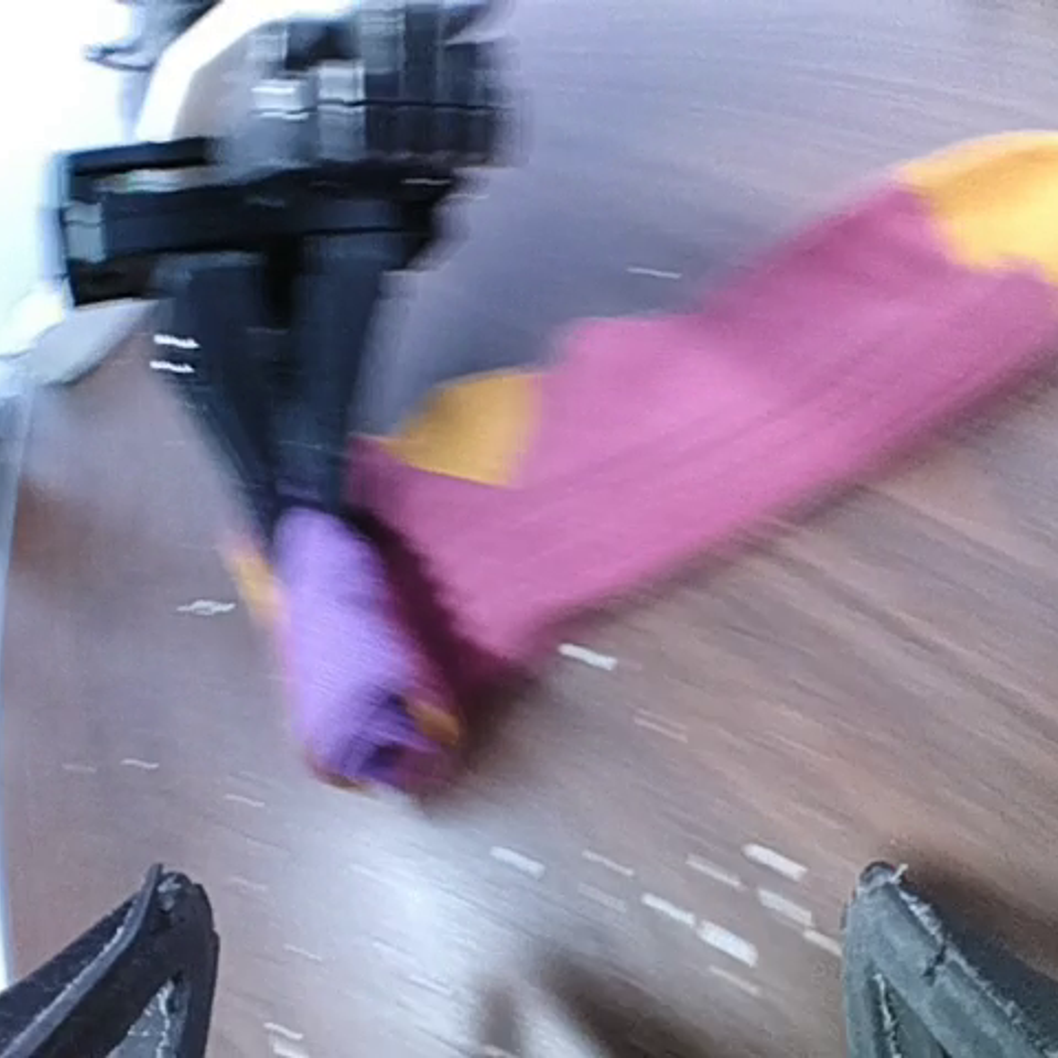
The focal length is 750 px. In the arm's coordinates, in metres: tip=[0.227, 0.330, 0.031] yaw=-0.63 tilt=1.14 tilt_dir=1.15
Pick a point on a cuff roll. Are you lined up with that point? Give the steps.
Cuff roll: pixel (351, 662)
Going straight down, the gripper lands at: (595, 943)
Gap right in the picture: about -0.033 m
Gap up in the picture: about 0.049 m
Picture right, in the arm's axes = (cos(yaw), sin(yaw)) = (cos(-0.63), sin(-0.63)) = (0.808, -0.589)
Picture up, in the arm's axes = (-sin(yaw), cos(yaw)) = (0.589, 0.808)
Move = gap right * picture right + gap up * picture up = -0.033 * (0.808, -0.589) + 0.049 * (0.589, 0.808) = (0.002, 0.059) m
Target = tip + move = (0.227, 0.330) + (0.002, 0.059) = (0.229, 0.389) m
Distance to move = sqrt(0.002^2 + 0.059^2) = 0.059 m
Lined up (within 0.02 m)? 0.059 >= 0.02, so no
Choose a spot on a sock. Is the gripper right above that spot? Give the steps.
Sock: pixel (726, 419)
Going straight down, the gripper lands at: (595, 943)
Gap right in the picture: about 0.041 m
Gap up in the picture: about 0.098 m
Picture right, in the arm's axes = (cos(yaw), sin(yaw)) = (cos(-0.63), sin(-0.63)) = (0.808, -0.589)
Picture up, in the arm's axes = (-sin(yaw), cos(yaw)) = (0.589, 0.808)
Move = gap right * picture right + gap up * picture up = 0.041 * (0.808, -0.589) + 0.098 * (0.589, 0.808) = (0.091, 0.055) m
Target = tip + move = (0.227, 0.330) + (0.091, 0.055) = (0.318, 0.385) m
Distance to move = sqrt(0.091^2 + 0.055^2) = 0.106 m
Lined up (within 0.02 m)? 0.106 >= 0.02, so no
